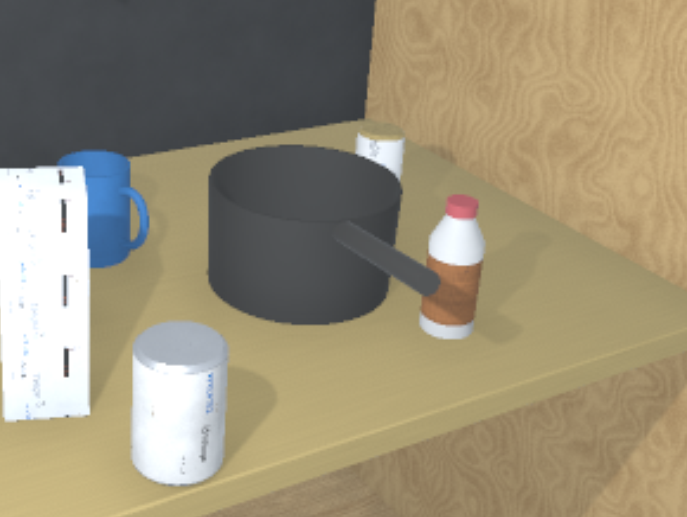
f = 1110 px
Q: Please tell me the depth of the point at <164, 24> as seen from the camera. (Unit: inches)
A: 56.5
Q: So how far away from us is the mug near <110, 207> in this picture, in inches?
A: 45.3
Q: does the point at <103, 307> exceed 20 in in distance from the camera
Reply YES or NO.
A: YES
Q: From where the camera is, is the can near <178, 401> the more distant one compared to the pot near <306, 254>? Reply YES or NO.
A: NO
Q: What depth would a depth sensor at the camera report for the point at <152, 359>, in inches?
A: 32.7
